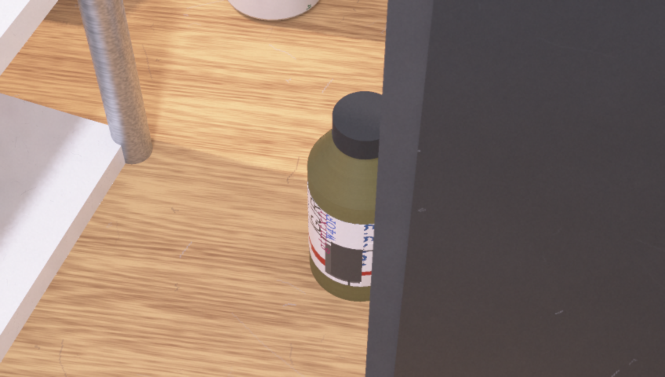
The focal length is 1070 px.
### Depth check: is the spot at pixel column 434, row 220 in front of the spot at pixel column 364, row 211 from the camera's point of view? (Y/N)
Y

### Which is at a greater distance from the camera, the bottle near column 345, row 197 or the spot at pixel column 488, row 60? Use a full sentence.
In this photo, of the bottle near column 345, row 197 and the spot at pixel column 488, row 60, the more distant one is the bottle near column 345, row 197.

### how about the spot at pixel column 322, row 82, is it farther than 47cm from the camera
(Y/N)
Y

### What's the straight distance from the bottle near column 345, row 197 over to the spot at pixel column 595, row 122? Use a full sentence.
From the bottle near column 345, row 197 to the spot at pixel column 595, row 122 it is 26.9cm.

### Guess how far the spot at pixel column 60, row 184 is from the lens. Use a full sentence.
From the viewpoint of this photo, the spot at pixel column 60, row 184 is 58.4cm away.

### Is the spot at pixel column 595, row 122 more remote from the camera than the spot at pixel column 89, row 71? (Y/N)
N

